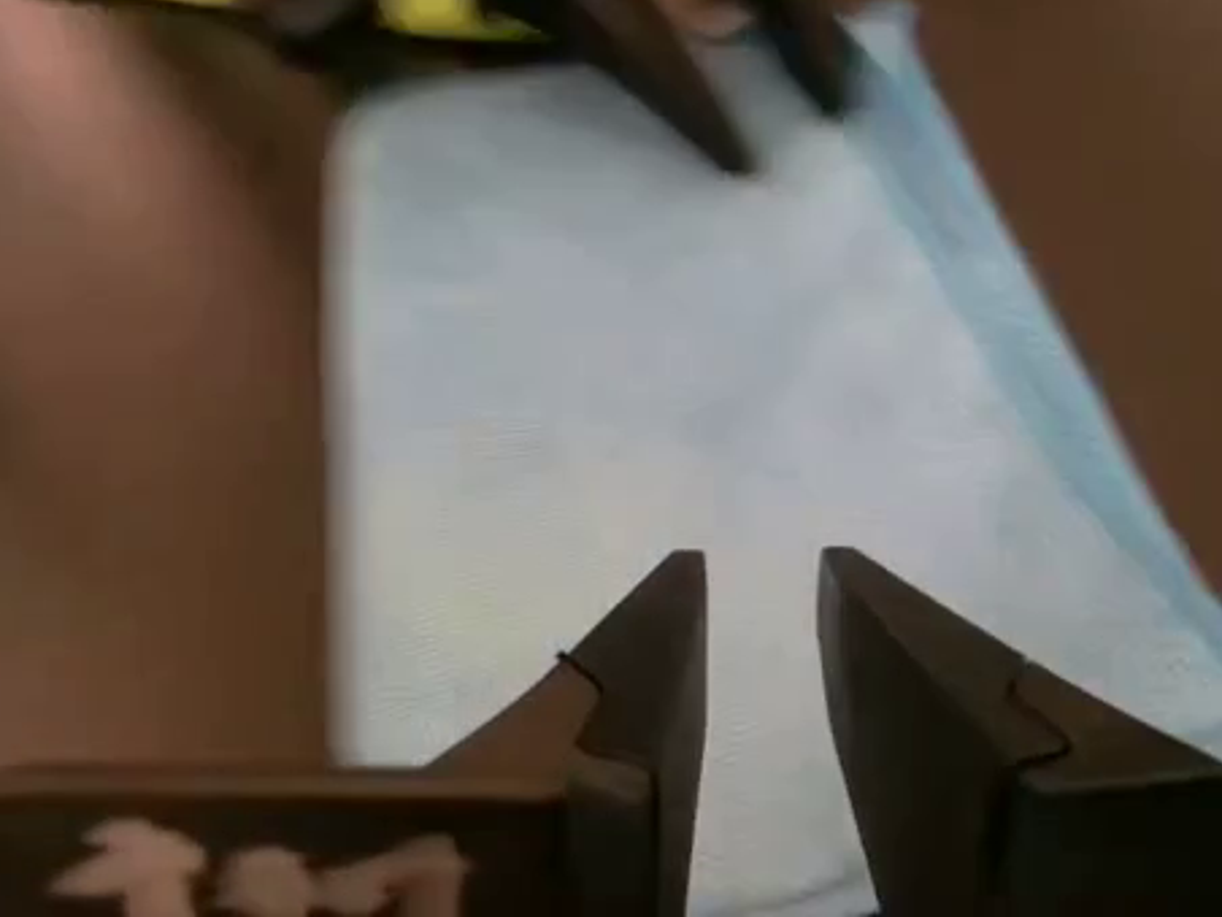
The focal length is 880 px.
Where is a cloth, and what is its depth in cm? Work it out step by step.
Pixel: (758, 607)
Edges: (332, 548), (1111, 420)
Size in pixels = √((1111 − 332)² + (548 − 420)²) = 789 px
Actual size ≈ 16.2 cm
Distance from the camera = focal length × actual size / size in pixels = 880 × 16.2 / 789 = 18.1 cm
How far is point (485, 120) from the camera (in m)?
0.244
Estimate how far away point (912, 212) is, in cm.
19.9
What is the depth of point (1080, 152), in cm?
19.8
